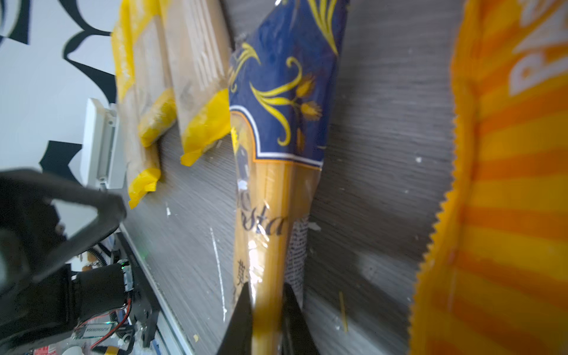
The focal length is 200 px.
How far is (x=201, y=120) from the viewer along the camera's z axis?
6.56 inches

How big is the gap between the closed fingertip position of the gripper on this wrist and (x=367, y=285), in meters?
0.051

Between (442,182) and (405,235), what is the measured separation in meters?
0.027

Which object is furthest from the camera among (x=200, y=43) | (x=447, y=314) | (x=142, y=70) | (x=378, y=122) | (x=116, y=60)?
(x=116, y=60)

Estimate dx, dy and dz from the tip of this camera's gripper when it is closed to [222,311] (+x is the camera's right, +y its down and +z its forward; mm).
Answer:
(-43, 61, 85)

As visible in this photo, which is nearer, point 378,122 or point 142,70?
point 378,122

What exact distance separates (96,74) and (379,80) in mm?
601

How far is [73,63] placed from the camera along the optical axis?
423 millimetres

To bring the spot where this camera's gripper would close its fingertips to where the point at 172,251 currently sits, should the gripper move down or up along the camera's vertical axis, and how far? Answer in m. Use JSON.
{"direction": "down", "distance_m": 0.033}

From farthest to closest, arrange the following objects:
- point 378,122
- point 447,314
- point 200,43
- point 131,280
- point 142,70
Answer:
point 131,280 → point 142,70 → point 200,43 → point 378,122 → point 447,314

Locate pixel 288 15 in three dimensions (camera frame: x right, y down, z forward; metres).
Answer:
(0.006, -0.053, 0.069)

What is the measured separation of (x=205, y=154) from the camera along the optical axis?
0.202 metres

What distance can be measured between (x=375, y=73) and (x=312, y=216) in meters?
0.080

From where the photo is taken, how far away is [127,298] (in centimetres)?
29.8

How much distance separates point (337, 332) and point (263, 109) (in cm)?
11.8

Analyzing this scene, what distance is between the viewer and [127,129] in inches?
11.49

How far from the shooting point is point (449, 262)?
0.057m

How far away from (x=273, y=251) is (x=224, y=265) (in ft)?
0.413

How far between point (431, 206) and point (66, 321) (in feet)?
1.257

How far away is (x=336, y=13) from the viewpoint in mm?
71

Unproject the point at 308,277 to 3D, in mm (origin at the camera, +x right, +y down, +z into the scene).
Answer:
(23, 57, 124)

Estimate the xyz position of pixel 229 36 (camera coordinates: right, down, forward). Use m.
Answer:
(-0.037, -0.119, 0.177)

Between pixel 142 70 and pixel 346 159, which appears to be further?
pixel 142 70

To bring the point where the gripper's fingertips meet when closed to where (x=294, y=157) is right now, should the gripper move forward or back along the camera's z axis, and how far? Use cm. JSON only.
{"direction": "back", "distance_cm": 2.4}

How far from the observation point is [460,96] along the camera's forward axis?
61 millimetres

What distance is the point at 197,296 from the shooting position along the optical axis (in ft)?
0.679
